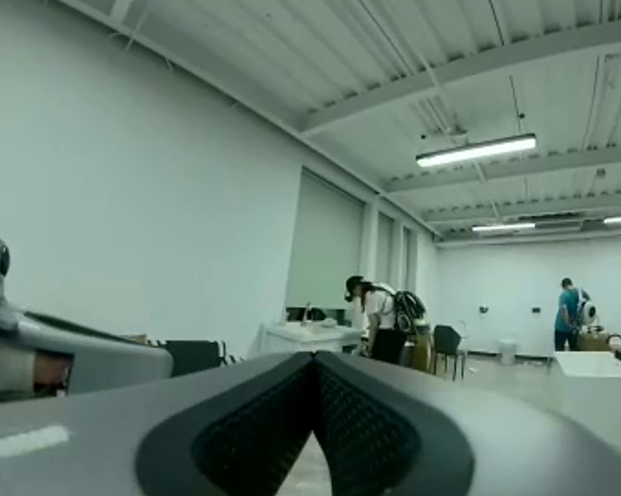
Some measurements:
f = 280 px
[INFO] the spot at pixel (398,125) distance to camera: 2.57m.
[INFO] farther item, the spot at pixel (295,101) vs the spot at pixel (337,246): The spot at pixel (337,246).
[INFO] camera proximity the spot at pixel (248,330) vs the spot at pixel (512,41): The spot at pixel (512,41).
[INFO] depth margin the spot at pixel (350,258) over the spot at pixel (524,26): 2.71m.
